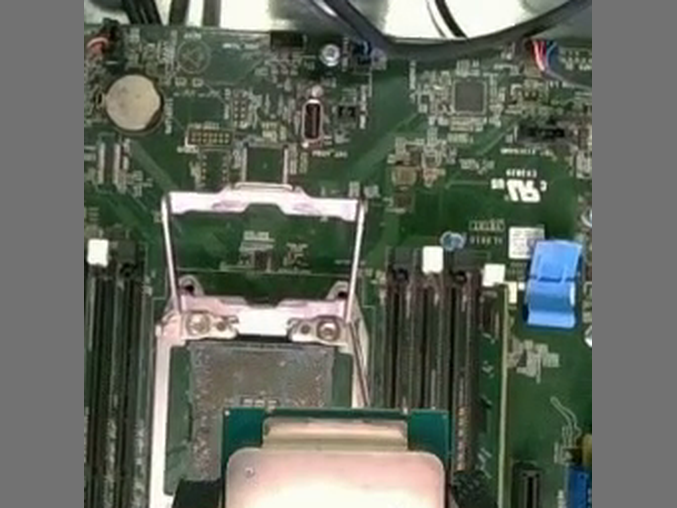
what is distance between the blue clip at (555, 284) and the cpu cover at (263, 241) Roughly 0.106 meters.
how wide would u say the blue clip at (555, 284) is Roughly 0.018 meters.
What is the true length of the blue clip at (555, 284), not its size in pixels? Roughly 0.032 meters.
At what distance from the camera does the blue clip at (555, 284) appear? Roughly 0.281 meters.
